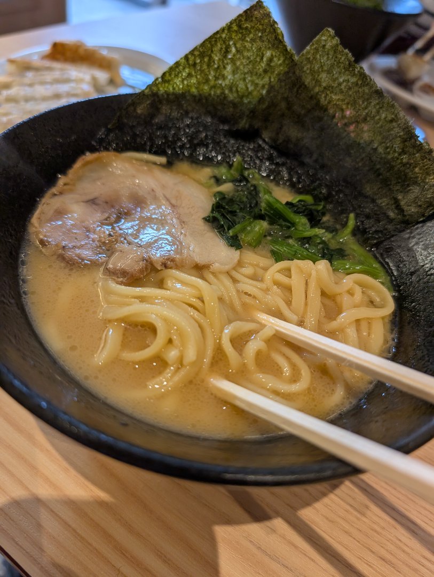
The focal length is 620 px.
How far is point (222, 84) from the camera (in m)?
0.281
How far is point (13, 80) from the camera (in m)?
0.339
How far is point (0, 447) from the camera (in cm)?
20.3
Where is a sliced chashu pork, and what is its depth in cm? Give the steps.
Position in the image: (129, 218)
Opposite edges: (41, 202), (236, 252)
Size in the image = √((236 − 41)² + (252 − 202)²) = 201 px
Real size ≈ 8.2 cm
Depth = focal length × real size / size in the image = 620 × 8.2 / 201 = 25.3 cm
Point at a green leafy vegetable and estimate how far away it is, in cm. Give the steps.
Position in the image: (284, 225)
Opposite edges: (215, 194), (388, 277)
Size in the image = √((388 − 215)² + (277 − 194)²) = 192 px
Real size ≈ 8.3 cm
Depth = focal length × real size / size in the image = 620 × 8.3 / 192 = 26.8 cm
